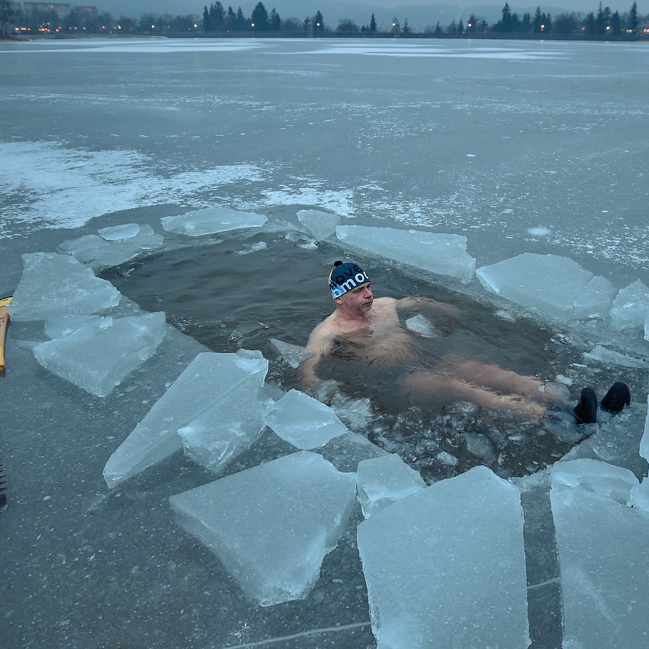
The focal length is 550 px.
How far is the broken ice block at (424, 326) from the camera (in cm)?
305.3
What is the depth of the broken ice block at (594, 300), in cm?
277.3
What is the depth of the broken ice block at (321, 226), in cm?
399.8
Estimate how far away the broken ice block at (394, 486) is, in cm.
170.4
